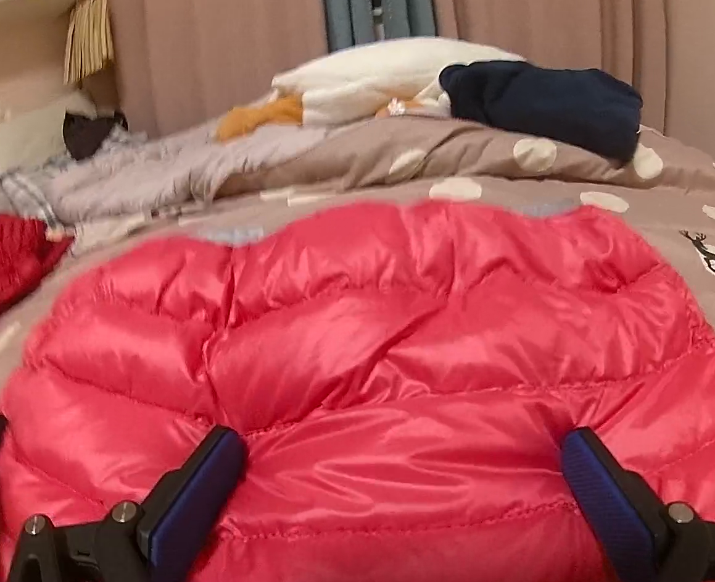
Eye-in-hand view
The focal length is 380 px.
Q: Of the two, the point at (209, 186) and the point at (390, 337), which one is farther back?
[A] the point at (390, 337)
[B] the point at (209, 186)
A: B
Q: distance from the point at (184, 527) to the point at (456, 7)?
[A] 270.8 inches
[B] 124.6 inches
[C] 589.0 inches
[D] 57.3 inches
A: D
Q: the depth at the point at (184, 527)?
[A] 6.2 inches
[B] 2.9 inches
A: B
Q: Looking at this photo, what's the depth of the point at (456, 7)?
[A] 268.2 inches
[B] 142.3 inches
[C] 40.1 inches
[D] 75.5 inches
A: C
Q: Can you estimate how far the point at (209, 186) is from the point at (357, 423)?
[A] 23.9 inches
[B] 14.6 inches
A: A
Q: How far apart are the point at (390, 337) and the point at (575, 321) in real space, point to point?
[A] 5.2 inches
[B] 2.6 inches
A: B
